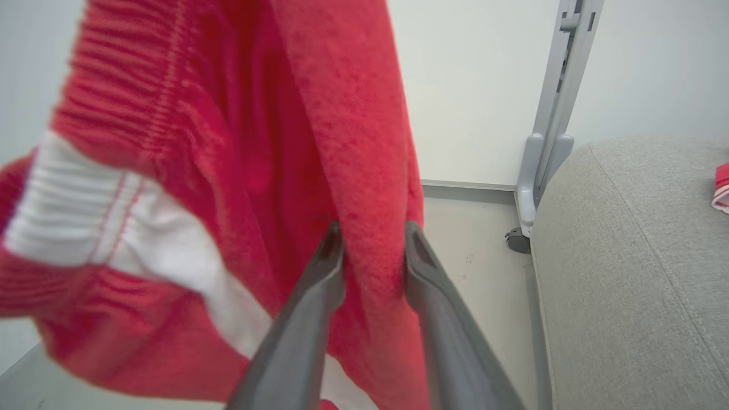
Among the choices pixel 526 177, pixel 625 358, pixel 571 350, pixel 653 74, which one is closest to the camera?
pixel 625 358

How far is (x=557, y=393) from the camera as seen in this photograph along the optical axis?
0.338 meters

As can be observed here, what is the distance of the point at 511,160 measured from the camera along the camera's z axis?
0.765 meters

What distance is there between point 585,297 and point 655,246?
88mm

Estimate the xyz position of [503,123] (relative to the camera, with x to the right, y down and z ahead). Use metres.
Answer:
(0.364, -0.207, 0.718)

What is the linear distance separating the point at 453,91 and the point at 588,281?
0.549 meters

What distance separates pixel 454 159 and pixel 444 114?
13.7 centimetres

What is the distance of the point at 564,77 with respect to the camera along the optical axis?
62.3cm

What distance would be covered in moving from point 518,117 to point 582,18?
22.9 centimetres

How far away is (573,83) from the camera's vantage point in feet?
2.045

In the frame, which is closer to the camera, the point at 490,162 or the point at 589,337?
the point at 589,337

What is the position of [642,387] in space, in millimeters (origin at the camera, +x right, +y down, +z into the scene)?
(226, 149, 211)

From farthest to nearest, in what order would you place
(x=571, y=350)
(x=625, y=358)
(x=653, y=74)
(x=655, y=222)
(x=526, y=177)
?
(x=526, y=177) > (x=653, y=74) > (x=571, y=350) > (x=655, y=222) > (x=625, y=358)

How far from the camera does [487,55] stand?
0.645 m

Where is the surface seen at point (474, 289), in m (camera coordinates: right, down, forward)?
(0.250, 0.193, 0.622)

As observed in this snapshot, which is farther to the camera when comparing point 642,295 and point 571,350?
point 571,350

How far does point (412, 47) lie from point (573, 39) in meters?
0.348

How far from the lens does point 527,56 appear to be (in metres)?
0.623

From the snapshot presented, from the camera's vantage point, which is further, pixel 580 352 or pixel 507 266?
pixel 507 266

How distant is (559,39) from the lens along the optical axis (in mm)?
588

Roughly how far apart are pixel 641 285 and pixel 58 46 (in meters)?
0.992

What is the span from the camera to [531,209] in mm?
713

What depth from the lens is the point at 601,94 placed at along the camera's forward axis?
61.5 cm
